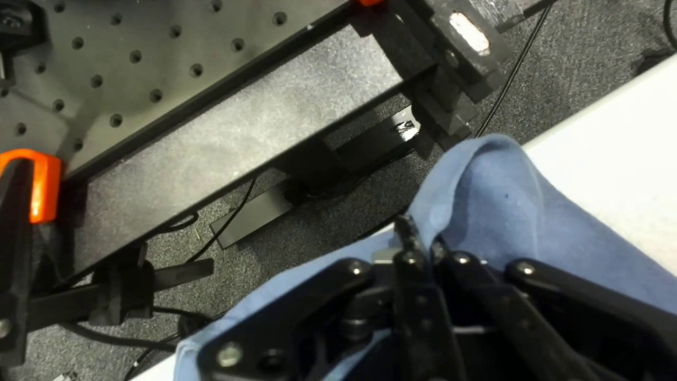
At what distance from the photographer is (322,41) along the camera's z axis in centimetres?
20.8

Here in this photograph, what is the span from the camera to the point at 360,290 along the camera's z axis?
115 millimetres

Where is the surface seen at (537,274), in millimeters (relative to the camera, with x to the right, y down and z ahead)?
(59, 25, 115)

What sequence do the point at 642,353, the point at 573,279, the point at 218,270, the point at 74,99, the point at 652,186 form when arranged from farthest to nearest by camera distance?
the point at 218,270, the point at 74,99, the point at 652,186, the point at 573,279, the point at 642,353

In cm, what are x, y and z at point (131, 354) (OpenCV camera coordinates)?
(-54.8, 43.1, 102.3)

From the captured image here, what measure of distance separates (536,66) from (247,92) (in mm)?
896

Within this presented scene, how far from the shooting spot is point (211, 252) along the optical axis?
3.254ft

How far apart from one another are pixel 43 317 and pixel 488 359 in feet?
0.774

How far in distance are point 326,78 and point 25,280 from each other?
18.5 centimetres

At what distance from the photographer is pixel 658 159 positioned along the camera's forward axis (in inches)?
7.50

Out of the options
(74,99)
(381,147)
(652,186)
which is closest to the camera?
(652,186)

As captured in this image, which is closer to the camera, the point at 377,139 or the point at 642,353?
the point at 642,353

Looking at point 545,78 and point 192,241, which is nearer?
point 545,78

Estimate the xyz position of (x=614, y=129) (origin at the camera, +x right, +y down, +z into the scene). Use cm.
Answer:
(13.7, -3.1, 19.4)

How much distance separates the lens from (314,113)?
207 mm

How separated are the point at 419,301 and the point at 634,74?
3.403 feet

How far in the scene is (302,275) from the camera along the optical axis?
18.9 centimetres

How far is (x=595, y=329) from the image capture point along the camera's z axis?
10.2cm

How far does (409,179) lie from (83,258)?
791mm

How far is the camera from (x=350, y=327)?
0.124 metres

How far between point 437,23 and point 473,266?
9.8 cm

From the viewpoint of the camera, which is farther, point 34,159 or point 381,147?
point 381,147

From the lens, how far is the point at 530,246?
16.4cm
